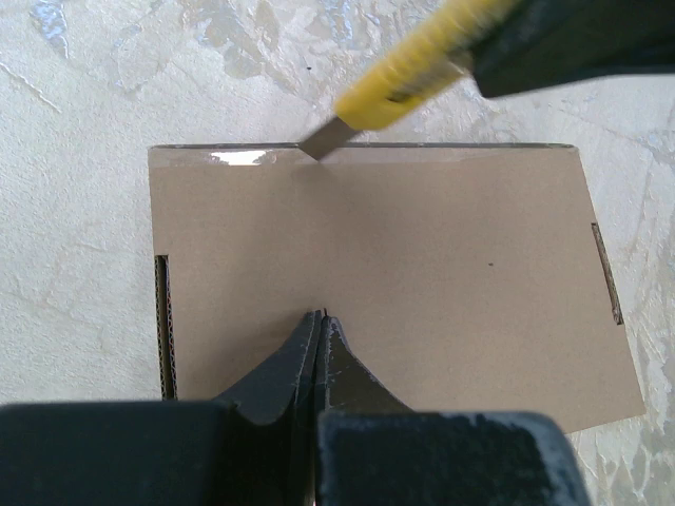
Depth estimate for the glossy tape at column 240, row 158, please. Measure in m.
0.160 m
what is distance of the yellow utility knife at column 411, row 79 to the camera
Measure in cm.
10.8 cm
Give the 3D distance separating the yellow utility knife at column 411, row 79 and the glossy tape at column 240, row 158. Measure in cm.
7.9 cm
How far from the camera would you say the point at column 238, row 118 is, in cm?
19.6 cm
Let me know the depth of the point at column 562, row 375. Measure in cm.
17.8 cm
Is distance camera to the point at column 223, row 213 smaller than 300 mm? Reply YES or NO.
YES
